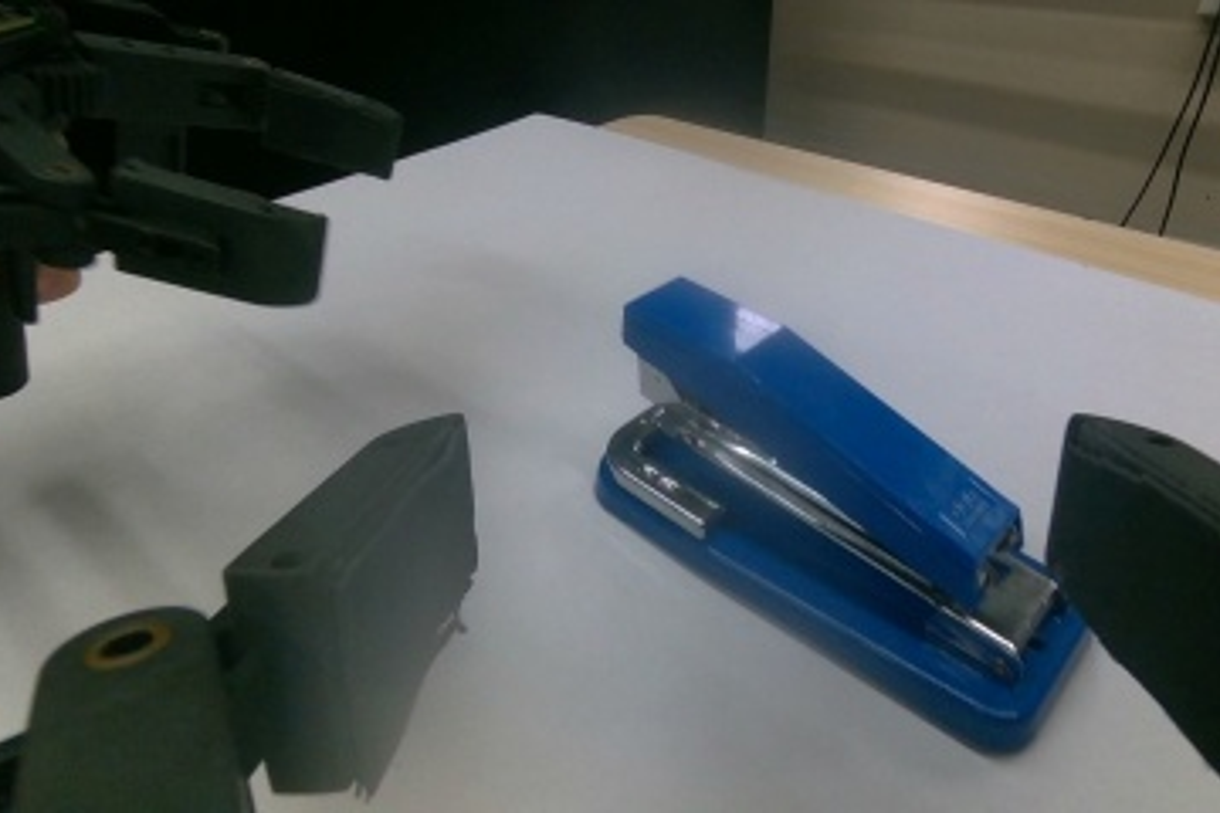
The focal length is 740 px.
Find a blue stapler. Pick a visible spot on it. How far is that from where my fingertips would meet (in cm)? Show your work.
Where the fingertips would meet: pixel (751, 448), depth: about 11.2 cm
Blue stapler: pixel (770, 475), depth: about 19.0 cm
Forward = object depth - fingertip depth = 19.0 - 11.2 = 7.8 cm
Right of the fingertips: about 1.1 cm
Down from the fingertips: about 1.2 cm
Distance = sqrt(forward^2 + right^2 + down^2) = sqrt(7.8^2 + 1.1^2 + 1.2^2) = 8.0 cm
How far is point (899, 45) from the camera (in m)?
1.347
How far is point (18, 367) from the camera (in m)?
0.212
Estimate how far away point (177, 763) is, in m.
0.046
